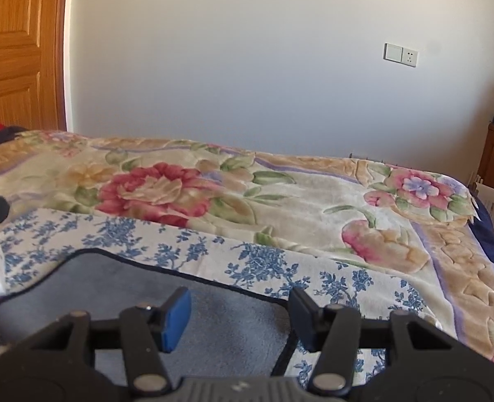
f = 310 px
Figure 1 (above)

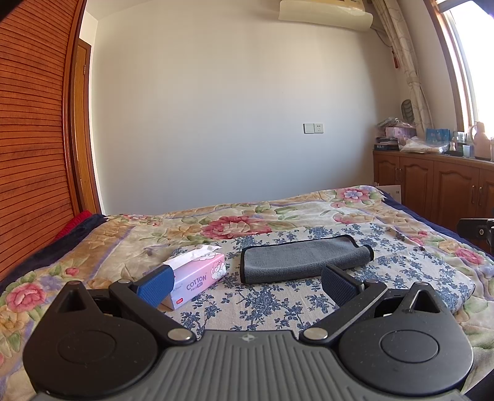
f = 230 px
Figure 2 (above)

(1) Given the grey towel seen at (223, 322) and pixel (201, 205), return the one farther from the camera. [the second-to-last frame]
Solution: pixel (201, 205)
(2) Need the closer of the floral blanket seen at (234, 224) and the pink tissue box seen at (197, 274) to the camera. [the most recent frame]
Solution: pink tissue box
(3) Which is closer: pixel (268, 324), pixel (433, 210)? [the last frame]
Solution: pixel (268, 324)
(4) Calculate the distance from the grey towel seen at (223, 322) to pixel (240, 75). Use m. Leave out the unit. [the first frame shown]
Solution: 1.370
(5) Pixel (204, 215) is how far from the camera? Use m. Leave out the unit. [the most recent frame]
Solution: 1.023
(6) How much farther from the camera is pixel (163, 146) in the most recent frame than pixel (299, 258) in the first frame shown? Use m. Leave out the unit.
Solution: 1.309
